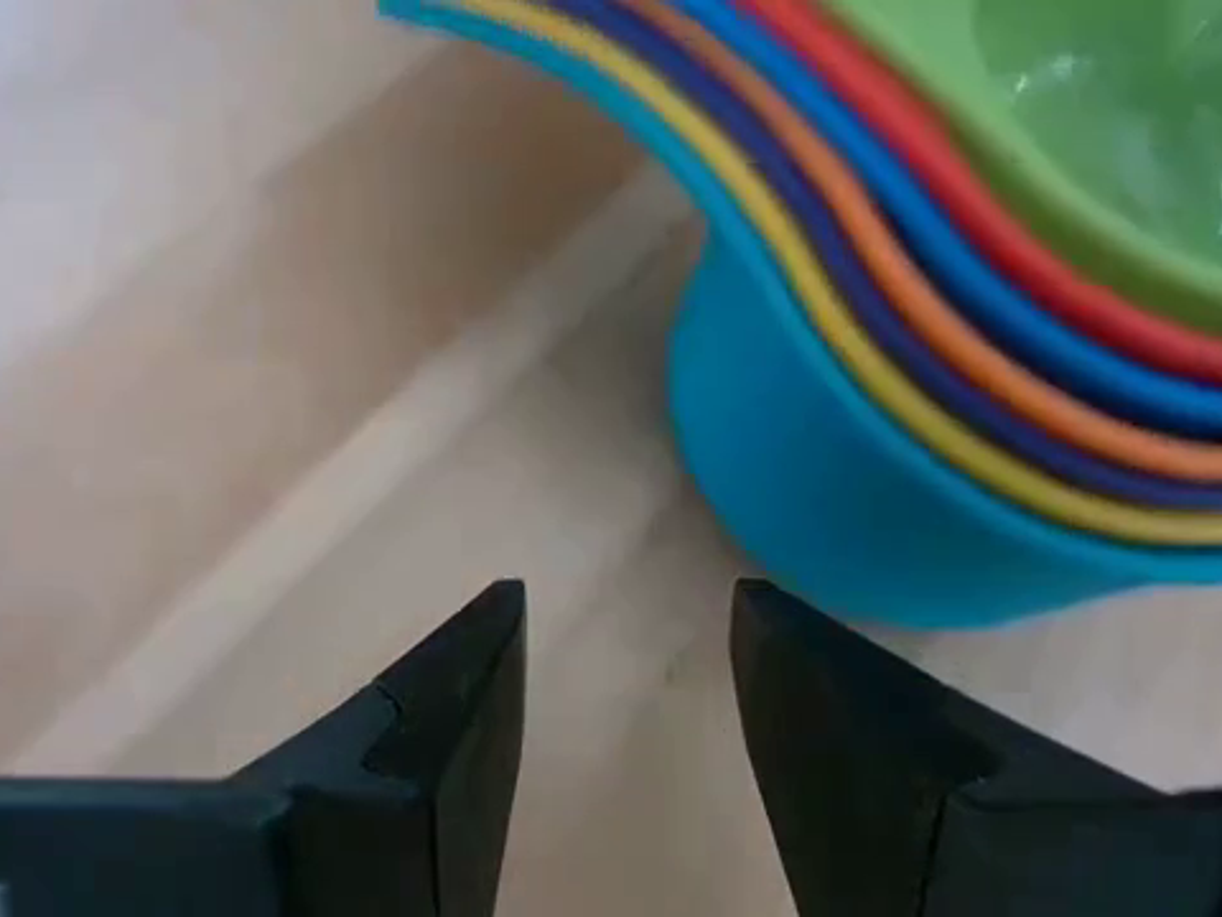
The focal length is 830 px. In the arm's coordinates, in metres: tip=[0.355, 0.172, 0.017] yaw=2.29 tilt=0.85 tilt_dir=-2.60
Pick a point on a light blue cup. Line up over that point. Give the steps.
Light blue cup: pixel (861, 520)
Spot straight below the gripper: (590, 650)
Error right in the image ≈ 0.027 m
Error up in the image ≈ 0.008 m
Image right, in the arm's axes = (cos(yaw), sin(yaw)) = (cos(2.29), sin(2.29)) = (-0.659, 0.752)
Image up, in the arm's axes = (-sin(yaw), cos(yaw)) = (-0.752, -0.659)
Move = error right × image right + error up × image up = 0.027 × (-0.659, 0.752) + 0.008 × (-0.752, -0.659) = (-0.024, 0.015) m
New position = tip + move = (0.355, 0.172) + (-0.024, 0.015) = (0.331, 0.187) m
Length of the move = √((-0.024)² + 0.015²) = 0.028 m
Lined up before the move (within 0.02 m)? 0.028 ≥ 0.02, so no
